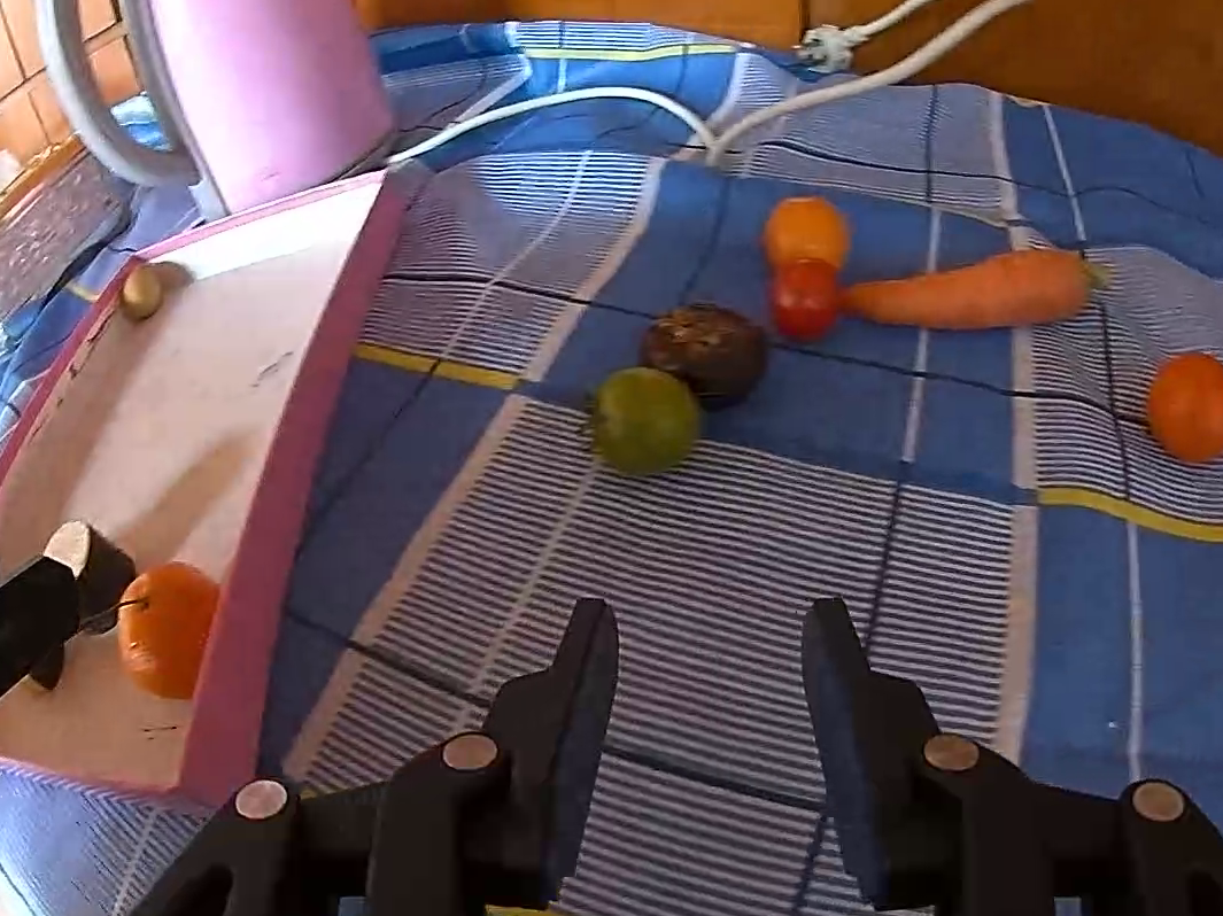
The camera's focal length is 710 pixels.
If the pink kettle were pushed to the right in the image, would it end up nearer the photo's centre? Yes.
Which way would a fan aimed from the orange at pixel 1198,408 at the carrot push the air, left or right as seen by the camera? Left.
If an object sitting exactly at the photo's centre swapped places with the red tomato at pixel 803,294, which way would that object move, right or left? Right.
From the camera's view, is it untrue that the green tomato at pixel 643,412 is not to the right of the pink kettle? Yes.
